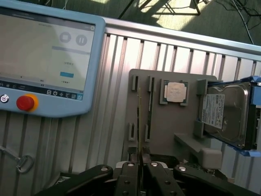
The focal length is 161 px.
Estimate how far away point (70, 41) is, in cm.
33.7
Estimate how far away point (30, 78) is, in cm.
33.1
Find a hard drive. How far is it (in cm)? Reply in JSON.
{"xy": [233, 107], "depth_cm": 25.5}
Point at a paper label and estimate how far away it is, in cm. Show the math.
Location: (212, 110)
Opposite edges: (210, 125), (214, 93)
Apparent span = sqrt((214 - 210)^2 + (125 - 93)^2) = 32 px
True span: about 6.2 cm
Depth = focal length * true span / apparent span = 161 * 6.2 / 32 = 31.2 cm
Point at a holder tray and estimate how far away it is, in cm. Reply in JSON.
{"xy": [170, 122], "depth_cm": 37.2}
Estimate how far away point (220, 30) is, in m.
1.21
